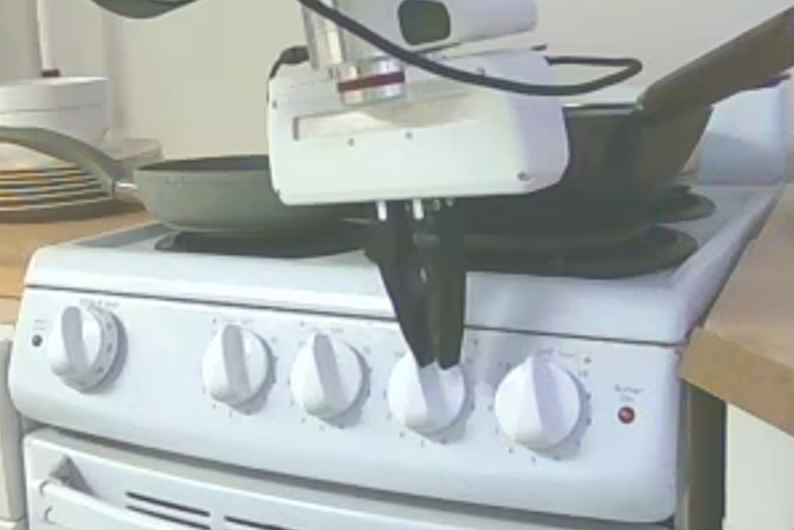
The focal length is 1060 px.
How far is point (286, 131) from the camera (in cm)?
64.5
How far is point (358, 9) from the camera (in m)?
0.56
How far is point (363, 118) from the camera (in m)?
0.60
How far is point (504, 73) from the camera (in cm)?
52.0
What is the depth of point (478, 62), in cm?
52.4
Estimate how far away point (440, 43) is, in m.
0.53
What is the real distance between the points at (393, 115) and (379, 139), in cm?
1.6
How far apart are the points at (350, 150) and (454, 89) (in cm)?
8.5
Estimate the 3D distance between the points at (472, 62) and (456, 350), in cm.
17.8
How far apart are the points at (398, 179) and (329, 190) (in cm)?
5.8
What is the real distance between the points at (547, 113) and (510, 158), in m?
0.03
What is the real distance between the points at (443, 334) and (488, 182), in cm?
10.5
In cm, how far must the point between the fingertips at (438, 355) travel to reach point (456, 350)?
1.2
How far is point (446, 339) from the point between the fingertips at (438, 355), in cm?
1.6
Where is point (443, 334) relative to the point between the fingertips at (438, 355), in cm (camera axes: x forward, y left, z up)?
-1.4, -0.2, 1.4
